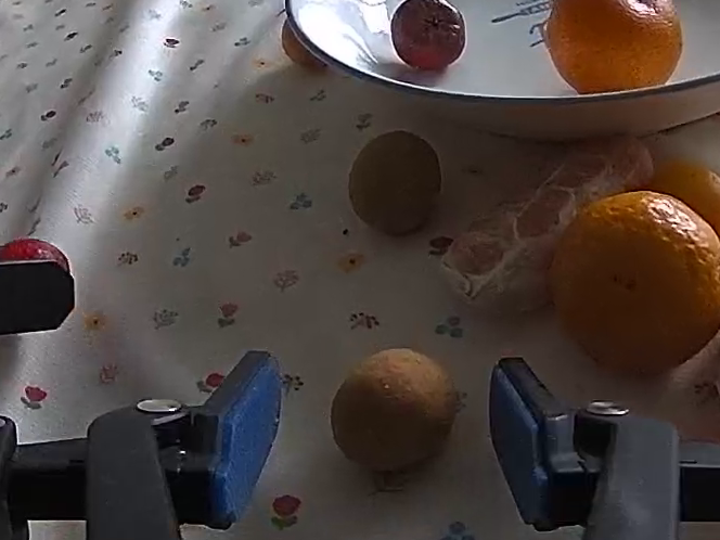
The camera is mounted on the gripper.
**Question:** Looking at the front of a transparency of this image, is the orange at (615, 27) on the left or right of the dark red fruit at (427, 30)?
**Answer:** right

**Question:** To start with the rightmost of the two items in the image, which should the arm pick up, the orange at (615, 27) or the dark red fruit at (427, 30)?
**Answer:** the orange

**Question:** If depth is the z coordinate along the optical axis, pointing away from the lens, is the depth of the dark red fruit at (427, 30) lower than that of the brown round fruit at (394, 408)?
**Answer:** no

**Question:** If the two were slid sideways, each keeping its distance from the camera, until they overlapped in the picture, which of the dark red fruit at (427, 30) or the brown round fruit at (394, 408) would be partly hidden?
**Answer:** the dark red fruit

